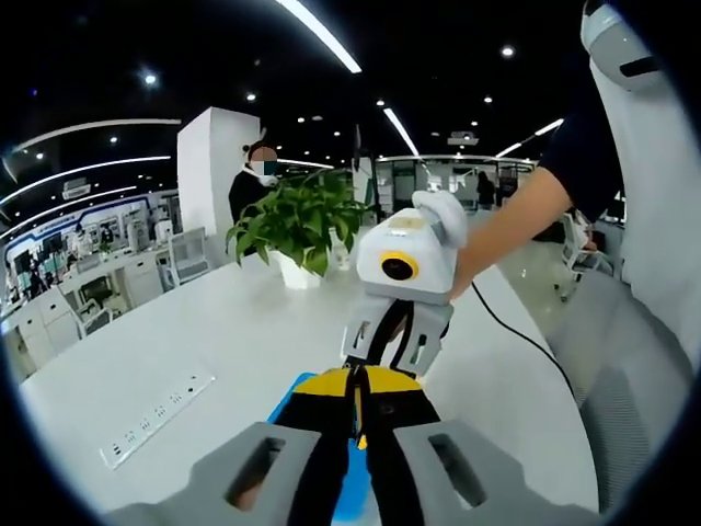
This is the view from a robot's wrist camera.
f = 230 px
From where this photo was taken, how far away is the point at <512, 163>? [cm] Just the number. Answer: 451.9
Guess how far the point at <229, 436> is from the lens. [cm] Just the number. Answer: 20.1
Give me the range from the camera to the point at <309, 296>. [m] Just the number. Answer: 0.620
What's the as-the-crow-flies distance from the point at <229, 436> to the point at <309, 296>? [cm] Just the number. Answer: 44.1
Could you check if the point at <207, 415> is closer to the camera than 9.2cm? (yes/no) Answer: No
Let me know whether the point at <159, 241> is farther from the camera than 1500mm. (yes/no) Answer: Yes
